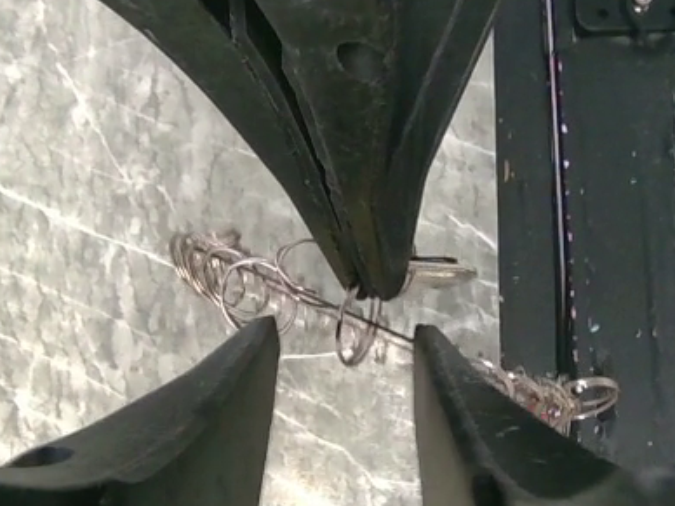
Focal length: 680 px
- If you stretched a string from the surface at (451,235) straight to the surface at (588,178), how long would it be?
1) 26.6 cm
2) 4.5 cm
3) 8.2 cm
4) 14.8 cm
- 3
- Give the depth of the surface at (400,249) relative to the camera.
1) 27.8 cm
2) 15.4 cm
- 2
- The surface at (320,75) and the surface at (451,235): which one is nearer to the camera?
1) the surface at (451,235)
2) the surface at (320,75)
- 2
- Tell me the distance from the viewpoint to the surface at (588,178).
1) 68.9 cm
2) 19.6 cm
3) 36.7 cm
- 3
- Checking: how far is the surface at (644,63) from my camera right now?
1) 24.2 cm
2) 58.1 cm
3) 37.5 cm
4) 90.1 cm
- 3
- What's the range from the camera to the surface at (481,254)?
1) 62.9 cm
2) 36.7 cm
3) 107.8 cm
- 2
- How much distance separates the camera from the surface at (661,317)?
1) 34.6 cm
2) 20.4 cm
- 1
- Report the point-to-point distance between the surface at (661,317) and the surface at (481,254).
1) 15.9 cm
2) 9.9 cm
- 2
